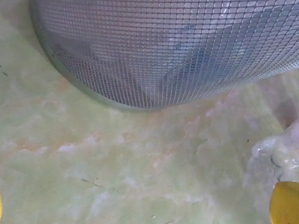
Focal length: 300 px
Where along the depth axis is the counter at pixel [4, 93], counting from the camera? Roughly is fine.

0.24 m.

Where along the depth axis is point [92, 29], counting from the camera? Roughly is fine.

0.21 m.

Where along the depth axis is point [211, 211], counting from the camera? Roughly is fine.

0.32 m.

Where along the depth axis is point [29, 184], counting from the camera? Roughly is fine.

0.23 m.

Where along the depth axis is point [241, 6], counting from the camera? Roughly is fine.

0.15 m.

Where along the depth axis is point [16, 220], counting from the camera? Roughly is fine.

0.22 m.

